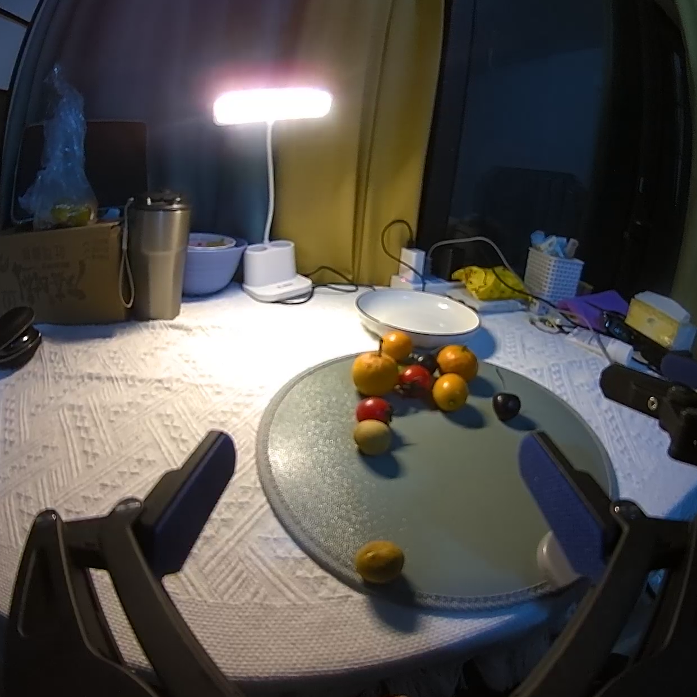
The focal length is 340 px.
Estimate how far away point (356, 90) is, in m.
0.447
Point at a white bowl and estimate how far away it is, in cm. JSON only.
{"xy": [434, 319], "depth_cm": 51.5}
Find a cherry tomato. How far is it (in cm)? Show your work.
Pixel: (372, 408)
Edge pixels: (356, 408), (392, 410)
Apparent size = √((392 − 356)² + (410 − 408)²) = 36 px
Actual size ≈ 2.8 cm
Distance = focal length × actual size / apparent size = 340 × 2.8 / 36 = 26.4 cm
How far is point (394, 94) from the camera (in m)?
0.477
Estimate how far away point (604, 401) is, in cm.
35.2
